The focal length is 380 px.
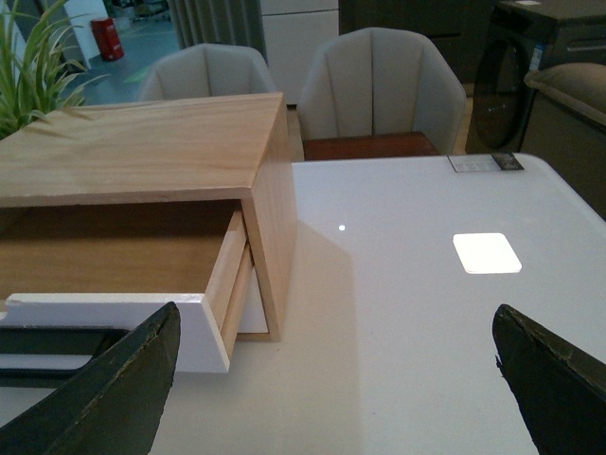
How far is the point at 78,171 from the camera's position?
0.38 metres

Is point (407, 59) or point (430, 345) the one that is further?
point (407, 59)

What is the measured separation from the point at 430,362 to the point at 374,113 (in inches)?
36.64

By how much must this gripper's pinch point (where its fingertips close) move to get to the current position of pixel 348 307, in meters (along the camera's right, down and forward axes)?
(0.052, 0.077, 0.394)

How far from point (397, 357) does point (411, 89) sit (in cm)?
94.2

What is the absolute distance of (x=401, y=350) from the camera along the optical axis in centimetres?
44.0

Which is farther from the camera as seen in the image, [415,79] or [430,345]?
[415,79]

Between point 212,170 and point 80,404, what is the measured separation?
30.3 cm

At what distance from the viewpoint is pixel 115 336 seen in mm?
254

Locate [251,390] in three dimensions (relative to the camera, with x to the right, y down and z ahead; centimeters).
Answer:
(-5.7, 17.2, 40.9)

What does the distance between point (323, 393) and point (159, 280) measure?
0.21 meters

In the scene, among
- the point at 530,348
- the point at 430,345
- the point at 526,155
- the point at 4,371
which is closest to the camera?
the point at 530,348

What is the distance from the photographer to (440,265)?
0.55 metres

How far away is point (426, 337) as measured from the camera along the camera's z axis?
451 millimetres

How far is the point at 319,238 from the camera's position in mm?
614

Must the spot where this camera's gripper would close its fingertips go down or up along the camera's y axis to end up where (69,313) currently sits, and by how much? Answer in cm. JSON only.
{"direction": "down", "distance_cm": 3.2}

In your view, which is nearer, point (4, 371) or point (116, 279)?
point (4, 371)

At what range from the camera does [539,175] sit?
72.8 centimetres

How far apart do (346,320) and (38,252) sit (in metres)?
0.37

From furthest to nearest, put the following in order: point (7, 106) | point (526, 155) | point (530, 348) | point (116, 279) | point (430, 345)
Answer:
point (526, 155), point (7, 106), point (430, 345), point (116, 279), point (530, 348)

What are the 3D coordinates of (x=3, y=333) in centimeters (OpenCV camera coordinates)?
(-21.0, 7.1, 26.2)

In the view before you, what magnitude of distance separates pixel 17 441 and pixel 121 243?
396 mm

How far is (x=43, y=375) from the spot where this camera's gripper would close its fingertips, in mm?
241

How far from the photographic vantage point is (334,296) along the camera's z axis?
0.51 meters

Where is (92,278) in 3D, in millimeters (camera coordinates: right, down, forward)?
(-213, 47, 378)

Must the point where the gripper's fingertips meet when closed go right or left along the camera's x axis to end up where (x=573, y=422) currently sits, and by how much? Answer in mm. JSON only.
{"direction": "right", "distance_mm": 45}

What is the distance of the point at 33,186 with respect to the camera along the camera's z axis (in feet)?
1.18
